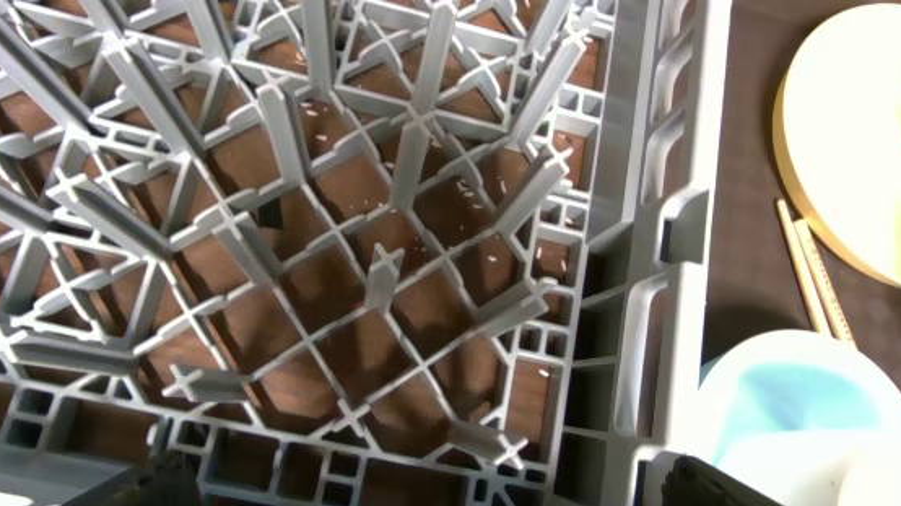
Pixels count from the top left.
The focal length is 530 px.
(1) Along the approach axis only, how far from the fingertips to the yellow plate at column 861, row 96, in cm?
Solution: 26.7
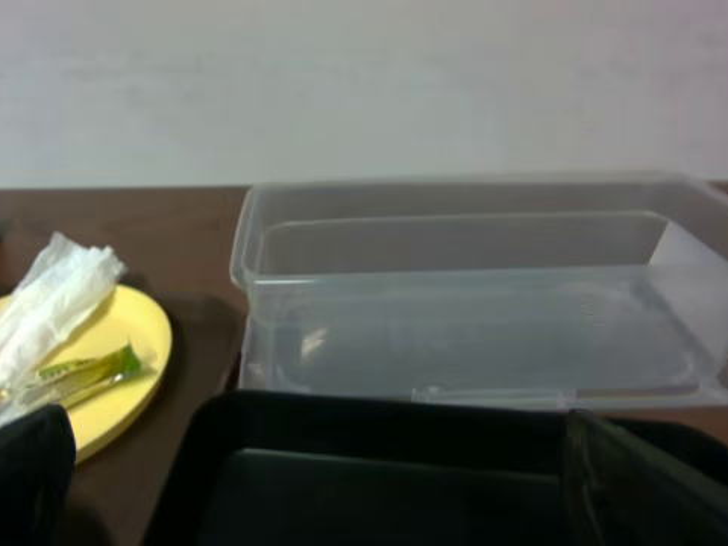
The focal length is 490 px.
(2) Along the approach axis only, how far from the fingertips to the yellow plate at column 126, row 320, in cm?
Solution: 25.4
